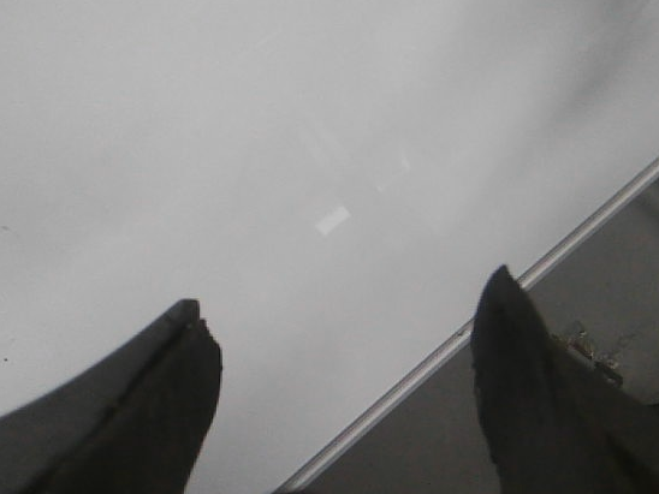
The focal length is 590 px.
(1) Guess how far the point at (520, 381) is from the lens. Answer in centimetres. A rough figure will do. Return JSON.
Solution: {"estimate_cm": 10}
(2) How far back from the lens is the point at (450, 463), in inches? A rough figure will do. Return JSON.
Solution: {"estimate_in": 43}
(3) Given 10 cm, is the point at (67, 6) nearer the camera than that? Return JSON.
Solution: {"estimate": false}
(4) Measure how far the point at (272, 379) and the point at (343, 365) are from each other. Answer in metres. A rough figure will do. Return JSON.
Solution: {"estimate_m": 0.05}
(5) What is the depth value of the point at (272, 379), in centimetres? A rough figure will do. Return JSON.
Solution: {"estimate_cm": 39}
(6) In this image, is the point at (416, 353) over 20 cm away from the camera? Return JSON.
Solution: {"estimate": true}
